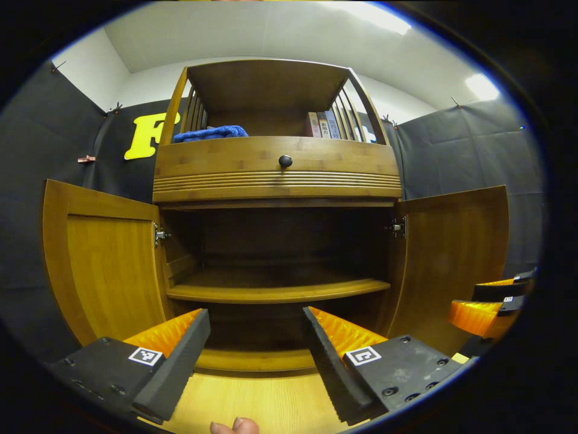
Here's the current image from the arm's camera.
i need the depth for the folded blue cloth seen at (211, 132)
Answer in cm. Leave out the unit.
41.1

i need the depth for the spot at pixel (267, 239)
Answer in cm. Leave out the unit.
73.3

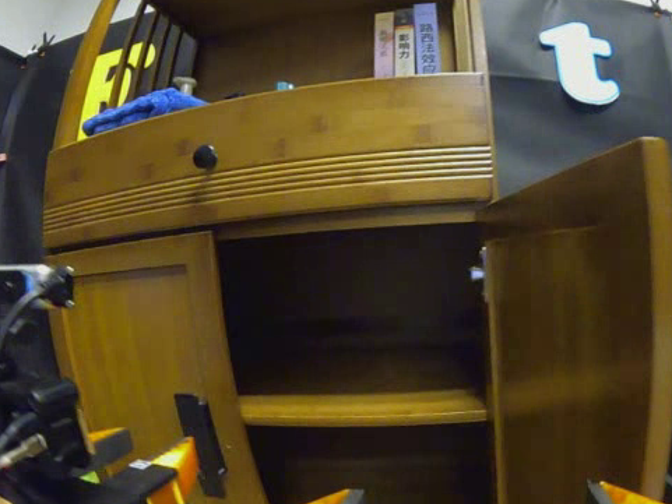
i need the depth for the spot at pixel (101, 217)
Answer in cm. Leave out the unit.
48.8

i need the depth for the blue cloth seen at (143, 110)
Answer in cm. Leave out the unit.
53.5

